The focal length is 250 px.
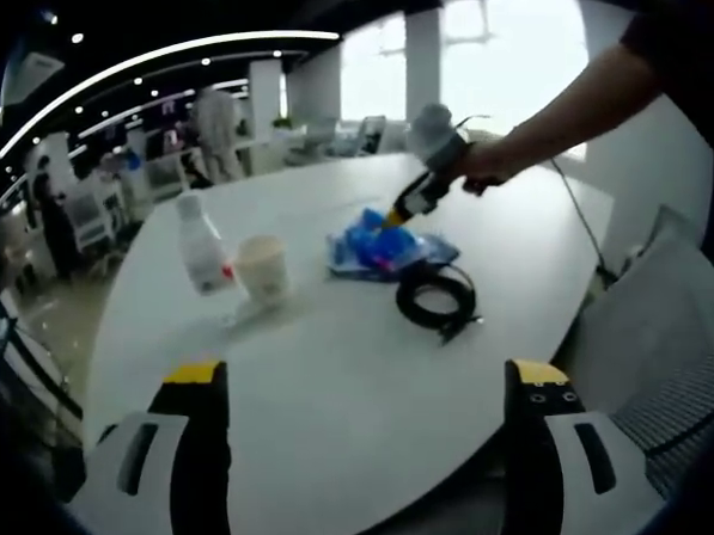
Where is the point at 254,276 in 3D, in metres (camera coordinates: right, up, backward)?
(-0.126, -0.012, -0.294)

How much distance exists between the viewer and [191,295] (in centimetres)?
35.5

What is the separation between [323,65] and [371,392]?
5.612 metres

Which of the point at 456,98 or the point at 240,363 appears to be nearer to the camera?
the point at 240,363

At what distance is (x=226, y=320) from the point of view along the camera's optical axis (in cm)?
31.2

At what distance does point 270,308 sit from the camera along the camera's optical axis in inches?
13.15

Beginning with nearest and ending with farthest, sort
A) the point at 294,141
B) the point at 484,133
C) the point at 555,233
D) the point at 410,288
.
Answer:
the point at 410,288, the point at 555,233, the point at 484,133, the point at 294,141

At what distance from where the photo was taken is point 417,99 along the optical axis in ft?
8.607

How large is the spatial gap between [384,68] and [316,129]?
60.41 inches

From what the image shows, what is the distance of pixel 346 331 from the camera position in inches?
11.84

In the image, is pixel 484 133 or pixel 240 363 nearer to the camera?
pixel 240 363

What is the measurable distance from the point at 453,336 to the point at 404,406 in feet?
0.367

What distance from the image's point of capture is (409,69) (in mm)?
2477

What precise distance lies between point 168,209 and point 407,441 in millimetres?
1018

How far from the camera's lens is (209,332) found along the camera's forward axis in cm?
29.3

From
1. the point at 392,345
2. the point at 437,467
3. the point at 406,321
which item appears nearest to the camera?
the point at 437,467

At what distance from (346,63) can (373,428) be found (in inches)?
196.34

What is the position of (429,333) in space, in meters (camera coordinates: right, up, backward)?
(0.087, -0.080, -0.291)

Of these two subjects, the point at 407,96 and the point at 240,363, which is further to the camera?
the point at 407,96

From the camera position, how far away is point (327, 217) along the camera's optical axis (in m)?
0.592

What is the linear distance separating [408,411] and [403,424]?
15 millimetres

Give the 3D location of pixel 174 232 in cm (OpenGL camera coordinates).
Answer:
(-51.2, 9.3, -57.2)

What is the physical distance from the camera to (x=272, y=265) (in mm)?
302
